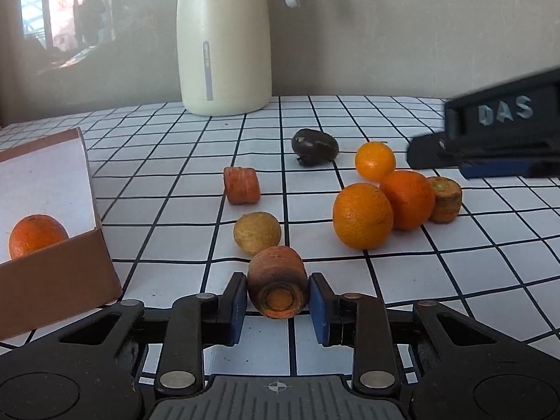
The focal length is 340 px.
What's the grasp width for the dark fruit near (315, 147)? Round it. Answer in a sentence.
The real width of the dark fruit near (315, 147) is roughly 4 centimeters.
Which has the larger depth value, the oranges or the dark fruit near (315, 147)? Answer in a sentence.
Of the oranges and the dark fruit near (315, 147), the one sitting further away is the dark fruit.
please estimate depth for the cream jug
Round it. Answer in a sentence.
From where the picture was taken, the cream jug is about 39 centimeters away.
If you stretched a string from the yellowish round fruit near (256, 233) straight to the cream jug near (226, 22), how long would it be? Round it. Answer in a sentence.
The yellowish round fruit near (256, 233) and the cream jug are 32 centimeters apart.
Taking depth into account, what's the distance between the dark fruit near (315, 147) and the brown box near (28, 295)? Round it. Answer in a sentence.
Measured in 3D, the distance from the dark fruit near (315, 147) to the brown box is 24 centimeters.
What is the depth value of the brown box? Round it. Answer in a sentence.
The brown box lies at roughly 13 centimeters from the camera.
